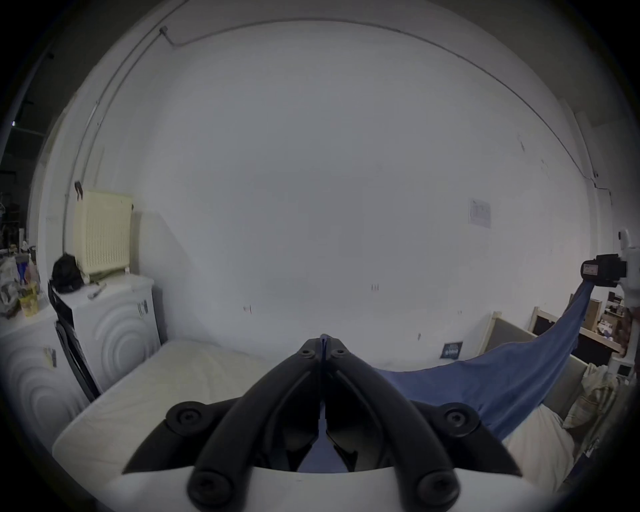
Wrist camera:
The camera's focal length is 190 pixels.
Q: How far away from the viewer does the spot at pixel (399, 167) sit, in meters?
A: 0.854 meters
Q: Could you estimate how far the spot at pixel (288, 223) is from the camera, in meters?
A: 0.888 meters
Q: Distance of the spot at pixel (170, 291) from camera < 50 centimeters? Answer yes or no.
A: No
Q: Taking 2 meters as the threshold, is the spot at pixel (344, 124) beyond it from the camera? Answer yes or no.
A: No
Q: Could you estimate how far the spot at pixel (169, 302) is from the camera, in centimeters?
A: 92.9 centimeters
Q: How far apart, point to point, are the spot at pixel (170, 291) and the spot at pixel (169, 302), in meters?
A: 0.078 meters
